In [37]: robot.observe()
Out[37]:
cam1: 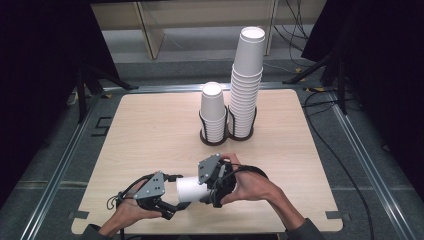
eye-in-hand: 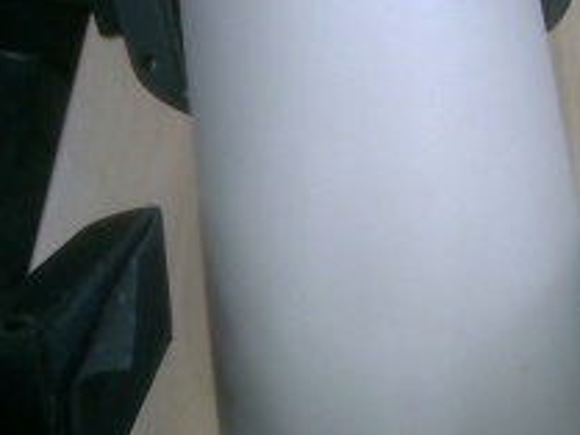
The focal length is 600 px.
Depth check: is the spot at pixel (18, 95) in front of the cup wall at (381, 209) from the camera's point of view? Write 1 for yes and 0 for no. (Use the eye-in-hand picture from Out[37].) 0
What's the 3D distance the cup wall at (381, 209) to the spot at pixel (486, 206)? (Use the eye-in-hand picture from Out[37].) 0.5 in
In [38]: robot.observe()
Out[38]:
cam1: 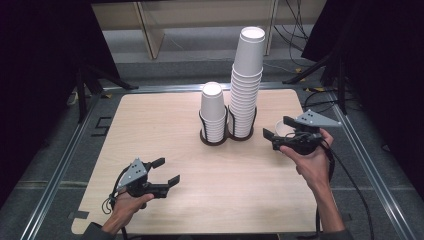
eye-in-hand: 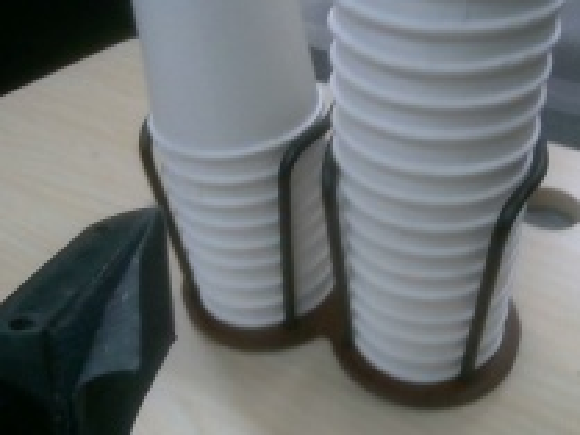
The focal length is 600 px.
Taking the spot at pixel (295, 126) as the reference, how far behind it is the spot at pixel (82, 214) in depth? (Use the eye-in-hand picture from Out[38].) 7.9 in
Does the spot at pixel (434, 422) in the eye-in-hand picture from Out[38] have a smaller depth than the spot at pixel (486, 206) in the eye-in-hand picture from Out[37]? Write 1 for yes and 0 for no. 0
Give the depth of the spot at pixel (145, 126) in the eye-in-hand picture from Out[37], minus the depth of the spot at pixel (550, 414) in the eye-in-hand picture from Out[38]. -2.9 in
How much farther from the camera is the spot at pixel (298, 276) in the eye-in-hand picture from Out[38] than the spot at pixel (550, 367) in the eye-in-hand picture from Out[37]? 10.2 in
